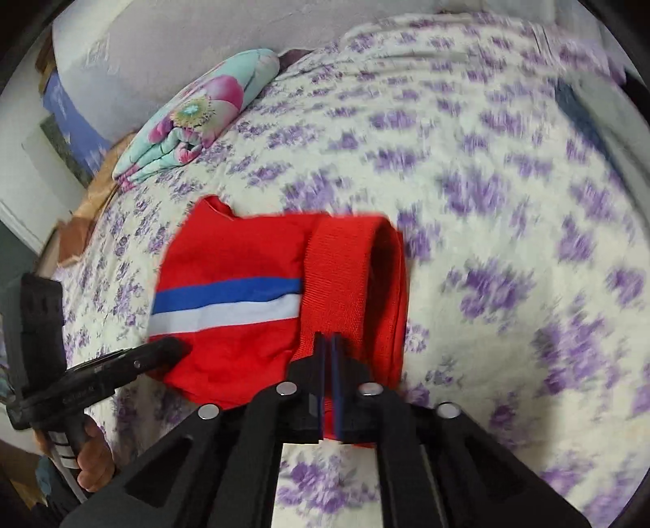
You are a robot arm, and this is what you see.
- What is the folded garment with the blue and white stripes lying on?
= A white sheet with purple flowers
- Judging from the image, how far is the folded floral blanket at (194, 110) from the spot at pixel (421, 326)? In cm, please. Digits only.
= 50.6
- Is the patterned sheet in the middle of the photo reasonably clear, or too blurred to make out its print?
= Reasonably clear
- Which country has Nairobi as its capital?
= Nairobi is the capital of Kenya.
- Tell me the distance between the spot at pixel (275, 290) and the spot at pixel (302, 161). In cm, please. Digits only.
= 20.1
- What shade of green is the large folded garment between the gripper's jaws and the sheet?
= It's red, not green
